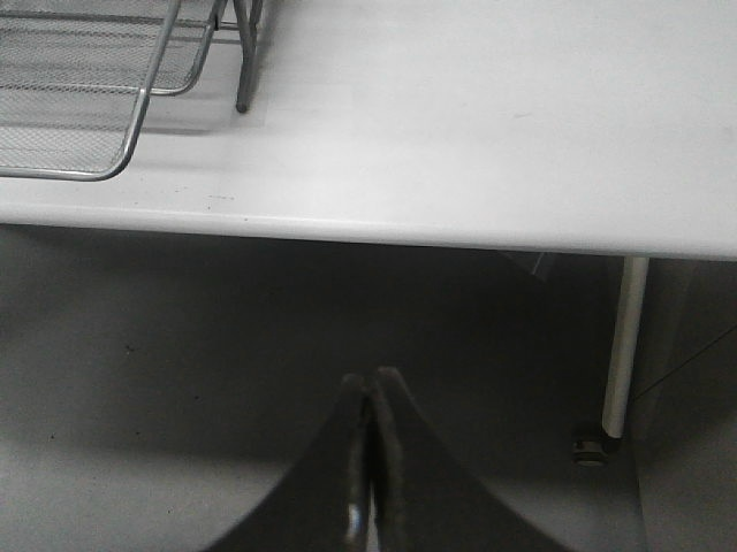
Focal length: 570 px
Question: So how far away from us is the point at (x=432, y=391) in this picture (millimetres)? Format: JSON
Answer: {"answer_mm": 1126}

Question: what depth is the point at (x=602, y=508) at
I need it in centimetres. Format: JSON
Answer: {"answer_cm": 100.9}

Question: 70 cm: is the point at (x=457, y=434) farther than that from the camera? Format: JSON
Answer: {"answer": true}

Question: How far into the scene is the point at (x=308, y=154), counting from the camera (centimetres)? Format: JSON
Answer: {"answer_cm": 47.7}

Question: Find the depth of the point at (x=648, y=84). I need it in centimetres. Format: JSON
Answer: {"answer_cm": 51.0}

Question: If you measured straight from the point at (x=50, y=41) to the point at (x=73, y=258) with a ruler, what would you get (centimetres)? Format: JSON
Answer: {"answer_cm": 84.7}

